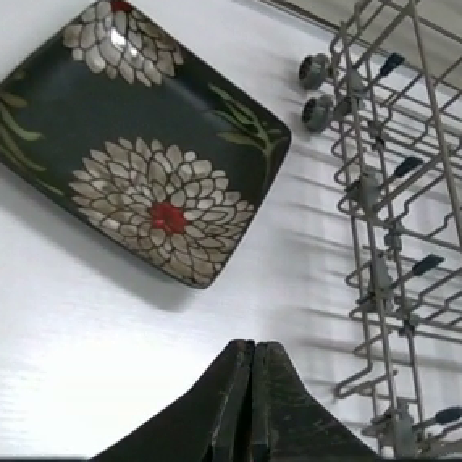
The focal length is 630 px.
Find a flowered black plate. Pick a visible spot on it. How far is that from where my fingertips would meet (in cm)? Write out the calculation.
Where the fingertips would meet: at (252, 351), depth ≈ 14.9 cm
Flowered black plate: at (113, 120), depth ≈ 46.7 cm
Forward = object depth − fingertip depth = 46.7 − 14.9 = 31.8 cm
Right of the fingertips ≈ -11.5 cm
Down from the fingertips ≈ -13.6 cm
Total distance = √(forward² + right² + down²) = √(31.8² + (-11.5)² + (-13.6)²) = 36.4 cm
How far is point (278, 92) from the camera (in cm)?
58.9
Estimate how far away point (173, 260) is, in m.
0.432
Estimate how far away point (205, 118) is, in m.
0.510
